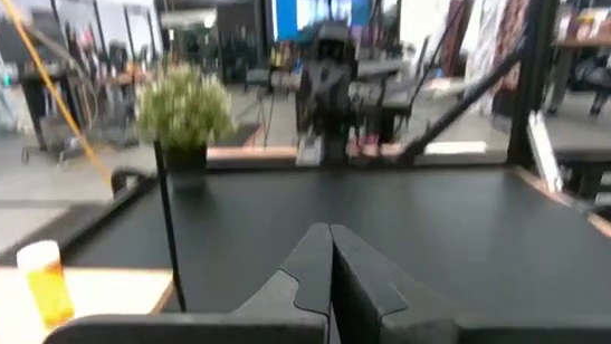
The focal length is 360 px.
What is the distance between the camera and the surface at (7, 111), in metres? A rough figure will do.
Around 3.95 m.
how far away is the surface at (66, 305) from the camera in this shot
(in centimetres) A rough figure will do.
Around 28 cm.
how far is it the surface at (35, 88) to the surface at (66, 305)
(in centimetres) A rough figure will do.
Around 460 cm.
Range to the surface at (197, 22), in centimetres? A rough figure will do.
Around 471 cm.
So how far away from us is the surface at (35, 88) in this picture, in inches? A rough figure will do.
Around 151 in.
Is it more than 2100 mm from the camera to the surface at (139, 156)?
Yep.
